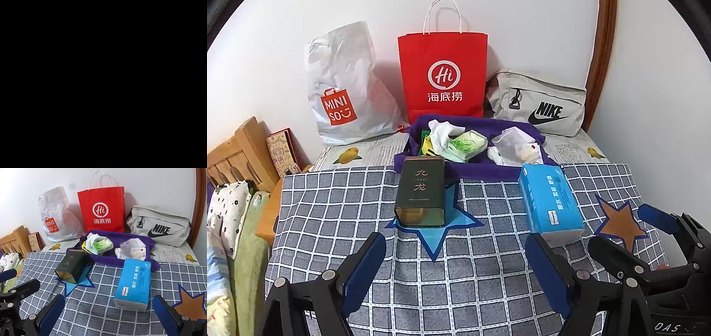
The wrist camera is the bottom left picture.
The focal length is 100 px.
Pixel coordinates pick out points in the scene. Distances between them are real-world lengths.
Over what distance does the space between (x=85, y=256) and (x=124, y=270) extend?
0.172 metres

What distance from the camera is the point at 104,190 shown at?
44.6 cm

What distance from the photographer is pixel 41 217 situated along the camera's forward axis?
51.3 centimetres

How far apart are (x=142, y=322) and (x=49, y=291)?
0.330 metres

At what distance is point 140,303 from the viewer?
0.697ft

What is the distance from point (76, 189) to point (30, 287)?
664 millimetres

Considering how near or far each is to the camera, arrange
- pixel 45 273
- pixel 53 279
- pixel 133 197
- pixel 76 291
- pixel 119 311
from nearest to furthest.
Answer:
pixel 119 311 → pixel 76 291 → pixel 53 279 → pixel 45 273 → pixel 133 197

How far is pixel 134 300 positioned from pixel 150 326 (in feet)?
0.285

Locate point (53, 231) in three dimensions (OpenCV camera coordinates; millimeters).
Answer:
(-291, -126, 549)

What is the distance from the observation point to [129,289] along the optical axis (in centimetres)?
24.2

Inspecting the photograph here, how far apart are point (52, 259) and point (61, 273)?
180mm

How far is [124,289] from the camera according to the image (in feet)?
0.805

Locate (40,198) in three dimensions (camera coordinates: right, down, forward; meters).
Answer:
(-0.332, -0.296, 0.418)

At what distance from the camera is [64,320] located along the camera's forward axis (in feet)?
0.788

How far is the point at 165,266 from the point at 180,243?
22.4 cm

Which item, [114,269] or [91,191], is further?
[91,191]

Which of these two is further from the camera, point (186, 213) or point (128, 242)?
point (186, 213)

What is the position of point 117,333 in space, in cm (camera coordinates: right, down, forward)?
(3.4, 20.7, 20.0)

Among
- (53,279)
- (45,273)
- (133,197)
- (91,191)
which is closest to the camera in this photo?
(53,279)

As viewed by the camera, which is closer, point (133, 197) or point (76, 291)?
point (76, 291)

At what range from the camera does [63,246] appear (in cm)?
56.6

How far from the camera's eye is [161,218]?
44.4 centimetres

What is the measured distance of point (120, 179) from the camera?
49.5 cm
